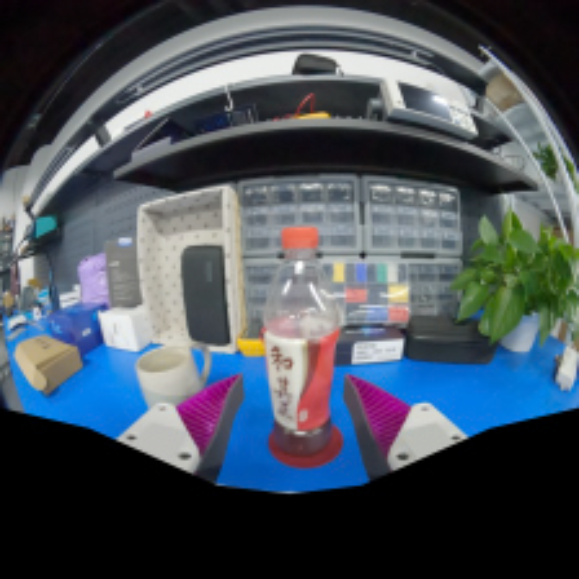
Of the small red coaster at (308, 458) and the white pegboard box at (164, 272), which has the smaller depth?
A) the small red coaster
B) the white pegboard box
A) the small red coaster
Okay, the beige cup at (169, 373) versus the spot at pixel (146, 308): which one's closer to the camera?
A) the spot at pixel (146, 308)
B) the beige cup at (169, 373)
B) the beige cup at (169, 373)
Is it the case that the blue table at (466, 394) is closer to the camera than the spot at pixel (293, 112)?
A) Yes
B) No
A) Yes
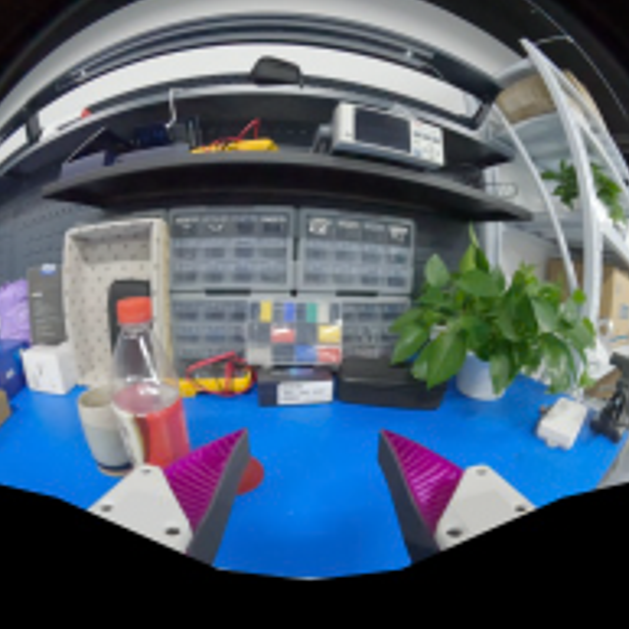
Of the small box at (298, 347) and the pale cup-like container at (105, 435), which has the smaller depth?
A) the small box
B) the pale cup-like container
B) the pale cup-like container
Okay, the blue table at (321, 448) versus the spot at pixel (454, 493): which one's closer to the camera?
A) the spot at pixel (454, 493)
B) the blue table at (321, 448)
A) the spot at pixel (454, 493)
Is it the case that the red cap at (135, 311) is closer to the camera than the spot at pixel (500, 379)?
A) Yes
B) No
A) Yes
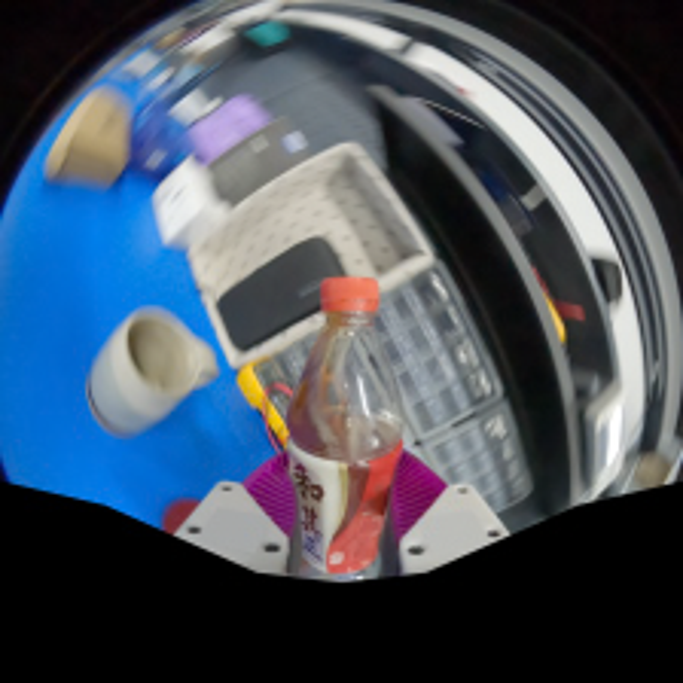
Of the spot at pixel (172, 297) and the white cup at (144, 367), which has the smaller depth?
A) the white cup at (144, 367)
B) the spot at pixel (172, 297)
A) the white cup at (144, 367)
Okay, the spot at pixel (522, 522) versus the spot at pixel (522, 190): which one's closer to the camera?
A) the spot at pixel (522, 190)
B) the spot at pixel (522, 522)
A) the spot at pixel (522, 190)
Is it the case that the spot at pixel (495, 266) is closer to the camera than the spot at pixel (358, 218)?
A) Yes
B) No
A) Yes
